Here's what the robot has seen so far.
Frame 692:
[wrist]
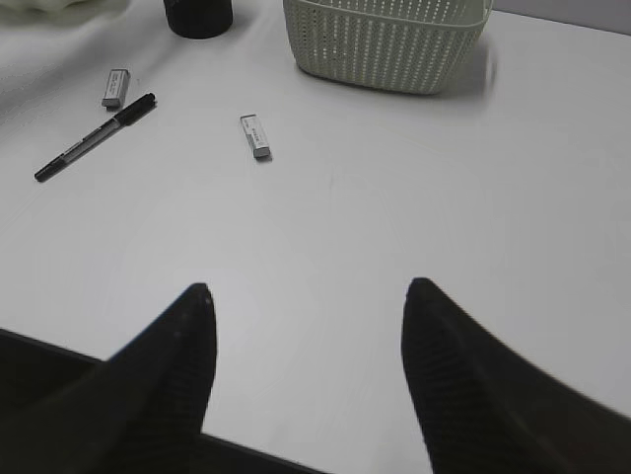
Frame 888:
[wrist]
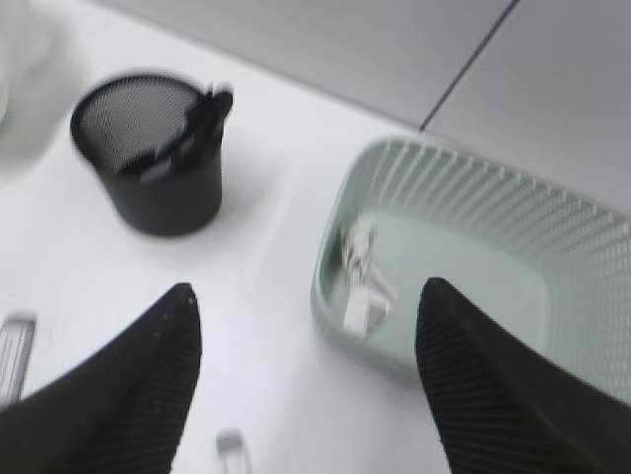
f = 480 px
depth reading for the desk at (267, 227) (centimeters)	36
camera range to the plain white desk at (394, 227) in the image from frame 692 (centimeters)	42
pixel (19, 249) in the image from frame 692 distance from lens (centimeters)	39
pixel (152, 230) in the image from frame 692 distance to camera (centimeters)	40
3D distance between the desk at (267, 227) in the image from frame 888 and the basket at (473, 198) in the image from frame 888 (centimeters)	15
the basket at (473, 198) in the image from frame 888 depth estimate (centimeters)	36
